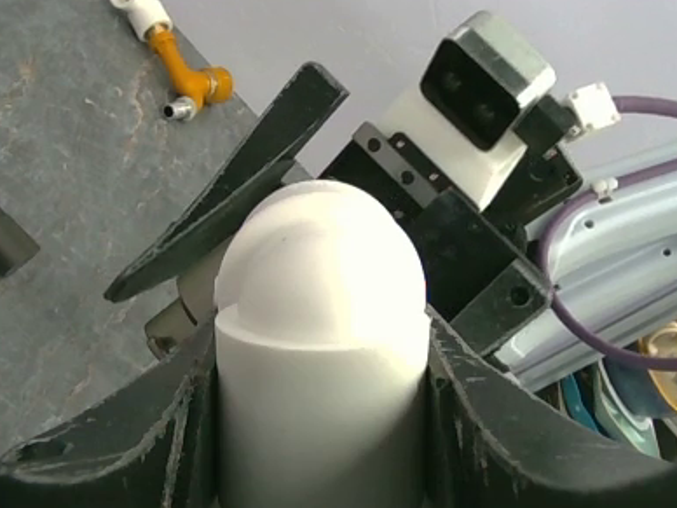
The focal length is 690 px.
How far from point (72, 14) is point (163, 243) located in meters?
0.49

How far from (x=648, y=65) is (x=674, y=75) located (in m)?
0.03

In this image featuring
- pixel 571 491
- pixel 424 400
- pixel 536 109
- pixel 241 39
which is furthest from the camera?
pixel 241 39

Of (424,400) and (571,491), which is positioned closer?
(571,491)

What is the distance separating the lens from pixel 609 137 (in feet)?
2.57

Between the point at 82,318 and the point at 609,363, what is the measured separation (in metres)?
0.73

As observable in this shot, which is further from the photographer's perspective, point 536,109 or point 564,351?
point 564,351

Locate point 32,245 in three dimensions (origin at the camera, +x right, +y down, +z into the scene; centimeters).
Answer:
(-19.3, -0.6, 42.9)

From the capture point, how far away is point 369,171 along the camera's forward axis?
0.29 m

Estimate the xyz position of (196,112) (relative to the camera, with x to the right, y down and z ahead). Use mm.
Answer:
(-142, -142, 679)

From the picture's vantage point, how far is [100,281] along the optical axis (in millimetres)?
488

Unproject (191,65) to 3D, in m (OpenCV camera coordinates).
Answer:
(-0.165, -0.211, 0.758)

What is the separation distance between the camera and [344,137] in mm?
836

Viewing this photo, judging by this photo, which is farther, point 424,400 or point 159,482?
point 424,400

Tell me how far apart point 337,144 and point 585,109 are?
0.59m

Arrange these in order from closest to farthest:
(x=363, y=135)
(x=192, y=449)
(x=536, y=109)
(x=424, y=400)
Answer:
(x=192, y=449) < (x=424, y=400) < (x=536, y=109) < (x=363, y=135)

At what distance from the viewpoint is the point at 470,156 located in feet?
0.93

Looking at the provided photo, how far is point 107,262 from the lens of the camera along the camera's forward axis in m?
0.50

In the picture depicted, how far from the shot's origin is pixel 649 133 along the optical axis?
773 millimetres

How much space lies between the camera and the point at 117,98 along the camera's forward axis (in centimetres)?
61.8

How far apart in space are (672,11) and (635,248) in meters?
0.35

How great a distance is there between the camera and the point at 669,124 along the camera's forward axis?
2.507 feet

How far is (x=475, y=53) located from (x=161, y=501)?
213 millimetres
